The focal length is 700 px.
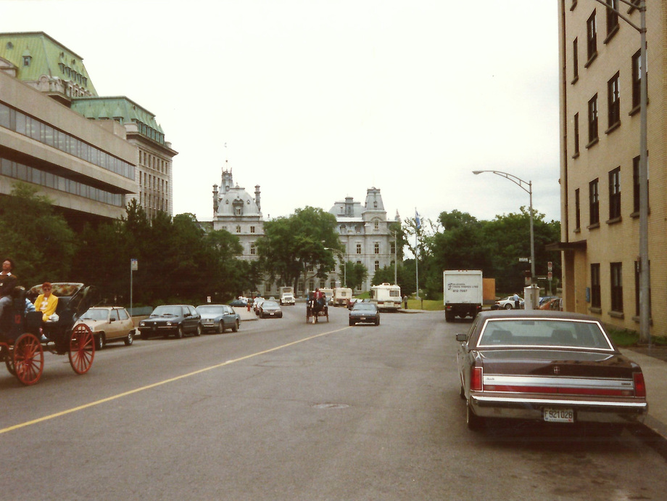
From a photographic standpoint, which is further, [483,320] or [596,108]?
[596,108]

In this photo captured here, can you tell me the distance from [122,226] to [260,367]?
38491mm

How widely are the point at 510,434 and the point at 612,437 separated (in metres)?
1.25

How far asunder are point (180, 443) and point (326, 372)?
7494 mm

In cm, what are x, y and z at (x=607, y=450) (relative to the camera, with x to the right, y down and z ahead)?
(312, 228, 788)

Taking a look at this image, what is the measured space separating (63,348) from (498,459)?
9.90 metres

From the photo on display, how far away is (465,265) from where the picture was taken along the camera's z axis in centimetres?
7055

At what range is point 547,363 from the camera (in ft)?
25.3

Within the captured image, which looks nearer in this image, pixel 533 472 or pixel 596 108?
pixel 533 472

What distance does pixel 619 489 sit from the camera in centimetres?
633

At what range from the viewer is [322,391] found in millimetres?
12194

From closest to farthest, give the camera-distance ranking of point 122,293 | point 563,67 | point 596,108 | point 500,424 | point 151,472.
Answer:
point 151,472 < point 500,424 < point 596,108 < point 563,67 < point 122,293

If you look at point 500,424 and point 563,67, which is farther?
point 563,67

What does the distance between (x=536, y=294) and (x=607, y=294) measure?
6.01 metres

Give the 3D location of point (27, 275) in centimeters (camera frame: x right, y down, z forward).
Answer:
(-1591, 130, 3653)

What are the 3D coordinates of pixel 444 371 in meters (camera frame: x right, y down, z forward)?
(2.49, 2.72, 15.65)

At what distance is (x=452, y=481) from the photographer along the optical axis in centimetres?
646

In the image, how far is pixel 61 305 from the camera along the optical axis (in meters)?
14.0

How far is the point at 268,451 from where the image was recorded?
7.58 meters

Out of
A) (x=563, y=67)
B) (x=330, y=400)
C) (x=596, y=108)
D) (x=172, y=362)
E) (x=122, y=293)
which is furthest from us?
(x=122, y=293)

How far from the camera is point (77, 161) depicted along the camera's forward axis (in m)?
57.4

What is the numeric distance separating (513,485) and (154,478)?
331 cm

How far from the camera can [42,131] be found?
52.1 m
